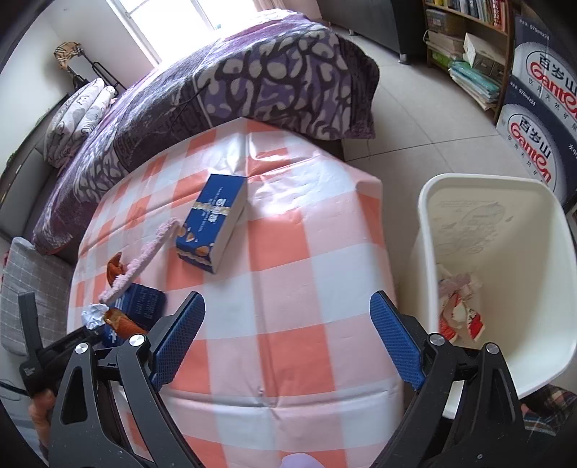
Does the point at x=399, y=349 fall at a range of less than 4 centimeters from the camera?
no
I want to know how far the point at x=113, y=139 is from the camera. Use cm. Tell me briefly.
It's roughly 37.7 centimeters from the lens.
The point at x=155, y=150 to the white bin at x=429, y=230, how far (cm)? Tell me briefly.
It's about 49.7 centimeters.
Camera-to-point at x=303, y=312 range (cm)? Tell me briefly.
The camera is 16.8 centimeters from the point at x=303, y=312.
